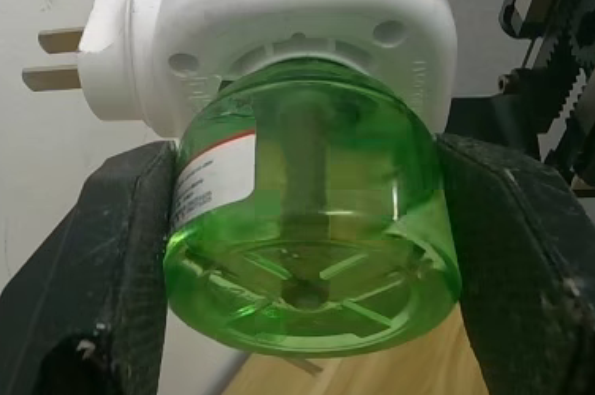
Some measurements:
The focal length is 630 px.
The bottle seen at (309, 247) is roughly 3.6 cm across.
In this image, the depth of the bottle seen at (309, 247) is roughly 7.6 cm.
